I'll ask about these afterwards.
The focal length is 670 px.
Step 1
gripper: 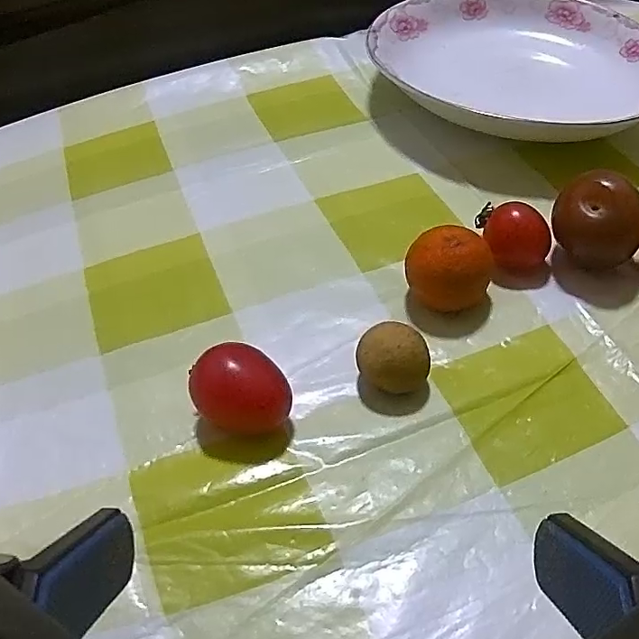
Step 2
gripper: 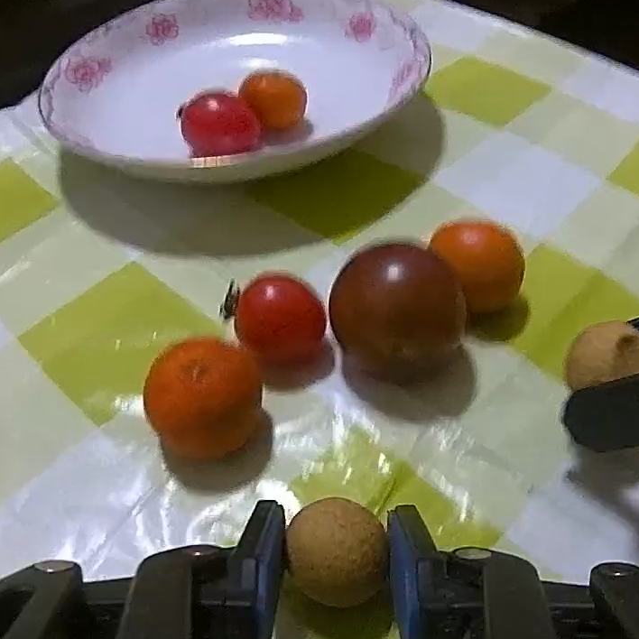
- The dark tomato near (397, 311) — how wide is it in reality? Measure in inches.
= 1.6
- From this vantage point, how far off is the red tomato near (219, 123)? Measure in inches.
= 10.3
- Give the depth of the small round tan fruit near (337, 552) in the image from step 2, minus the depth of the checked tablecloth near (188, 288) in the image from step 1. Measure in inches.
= -5.4
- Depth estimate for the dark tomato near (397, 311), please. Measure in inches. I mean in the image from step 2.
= 7.4
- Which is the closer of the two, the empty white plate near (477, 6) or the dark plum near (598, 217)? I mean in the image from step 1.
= dark plum
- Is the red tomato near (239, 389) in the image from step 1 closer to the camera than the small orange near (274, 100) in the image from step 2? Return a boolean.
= true
